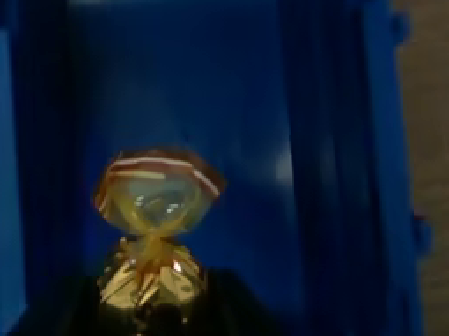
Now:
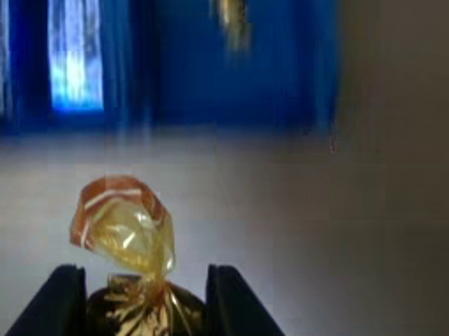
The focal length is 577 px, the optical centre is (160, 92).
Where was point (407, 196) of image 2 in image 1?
out of view
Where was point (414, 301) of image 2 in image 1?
out of view
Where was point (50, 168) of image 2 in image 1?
out of view
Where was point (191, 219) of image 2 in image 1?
out of view
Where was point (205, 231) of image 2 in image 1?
out of view
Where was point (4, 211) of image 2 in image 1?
out of view
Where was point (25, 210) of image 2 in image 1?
out of view
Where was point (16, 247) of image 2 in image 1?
out of view
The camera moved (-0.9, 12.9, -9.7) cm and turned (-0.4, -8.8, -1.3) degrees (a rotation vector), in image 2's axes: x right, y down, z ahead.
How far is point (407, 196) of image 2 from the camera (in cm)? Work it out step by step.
In image 1: out of view, so can't triangulate
Estimated depth ≈ 31.4 cm
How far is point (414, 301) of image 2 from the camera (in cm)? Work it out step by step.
In image 1: out of view, so can't triangulate
Estimated depth ≈ 31.0 cm
